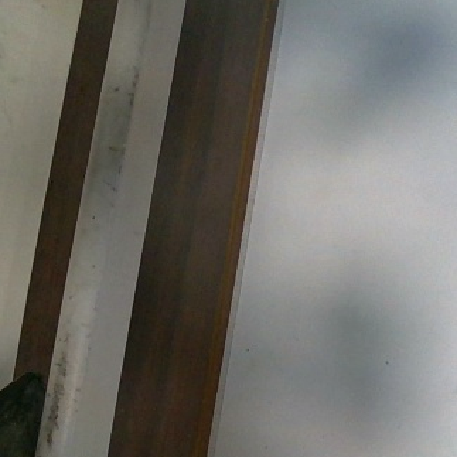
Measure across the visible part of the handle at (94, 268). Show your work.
Real span ≈ 1.2 cm
Edges: (69, 263), (136, 276)
Span in the image = √((136 - 69)² + (276 - 263)²) = 68 px
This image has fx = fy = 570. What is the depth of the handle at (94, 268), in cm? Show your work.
Distance = focal length · real span / span in the image = 570 · 1.2 / 68 = 10.1 cm
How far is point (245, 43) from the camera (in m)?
0.239
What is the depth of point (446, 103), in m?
0.237
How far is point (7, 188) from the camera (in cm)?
10.6
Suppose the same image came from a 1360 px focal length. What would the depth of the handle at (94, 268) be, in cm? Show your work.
Distance = focal length · real span / span in the image = 1360 · 1.2 / 68 = 24.0 cm
